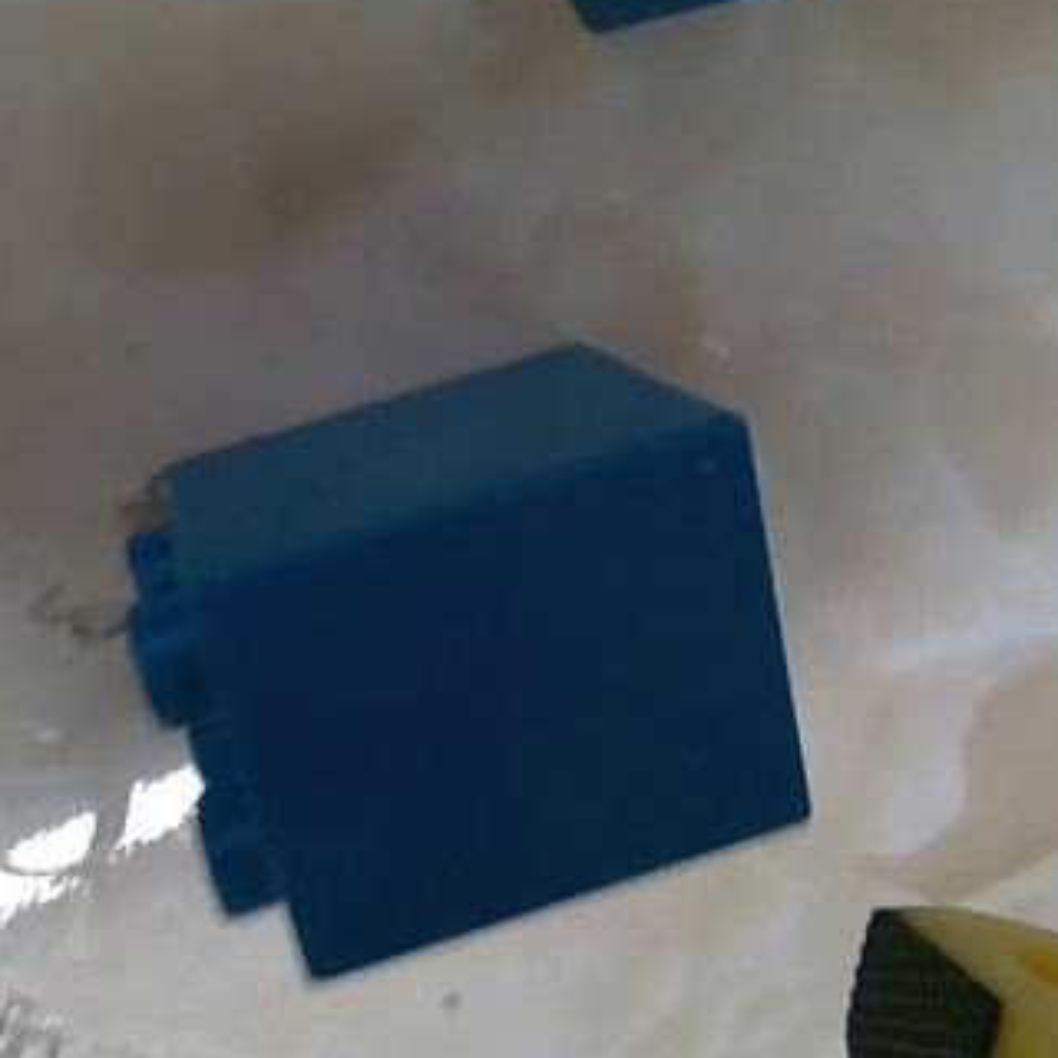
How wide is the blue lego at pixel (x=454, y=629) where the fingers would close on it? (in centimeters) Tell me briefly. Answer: Best guess: 4.2cm.
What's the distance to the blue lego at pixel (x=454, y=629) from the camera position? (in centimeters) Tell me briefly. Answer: Roughly 8.4cm.
